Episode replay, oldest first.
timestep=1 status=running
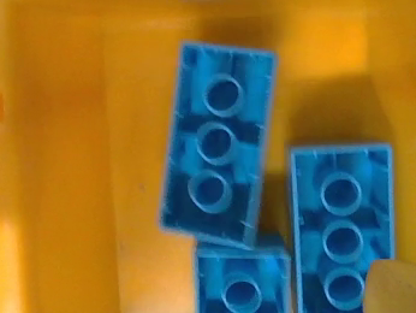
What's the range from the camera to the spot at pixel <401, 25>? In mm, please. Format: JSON {"result_mm": 138}
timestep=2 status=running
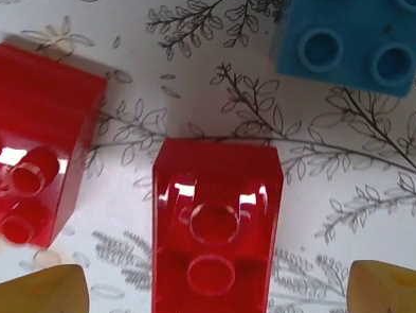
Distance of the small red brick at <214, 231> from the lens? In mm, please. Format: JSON {"result_mm": 107}
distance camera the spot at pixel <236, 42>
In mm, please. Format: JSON {"result_mm": 110}
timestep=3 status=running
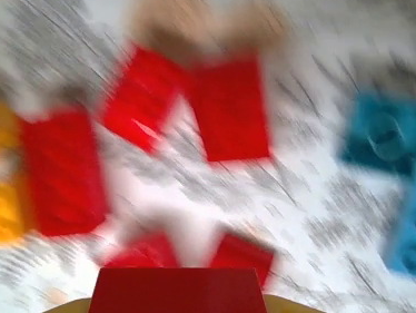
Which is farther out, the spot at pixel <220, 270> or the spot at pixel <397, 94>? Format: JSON {"result": "spot at pixel <397, 94>"}
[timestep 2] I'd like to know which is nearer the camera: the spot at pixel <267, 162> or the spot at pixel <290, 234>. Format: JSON {"result": "spot at pixel <267, 162>"}
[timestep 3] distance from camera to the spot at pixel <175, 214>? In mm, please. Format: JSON {"result_mm": 225}
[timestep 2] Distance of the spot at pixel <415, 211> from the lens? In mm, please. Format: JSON {"result_mm": 127}
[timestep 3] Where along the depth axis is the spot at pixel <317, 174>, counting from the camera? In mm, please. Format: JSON {"result_mm": 208}
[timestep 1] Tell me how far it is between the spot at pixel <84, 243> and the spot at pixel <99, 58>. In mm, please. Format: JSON {"result_mm": 66}
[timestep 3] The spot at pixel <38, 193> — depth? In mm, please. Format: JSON {"result_mm": 213}
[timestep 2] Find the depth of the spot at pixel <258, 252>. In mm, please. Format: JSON {"result_mm": 109}
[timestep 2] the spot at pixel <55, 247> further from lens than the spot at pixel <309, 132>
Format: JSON {"result": true}
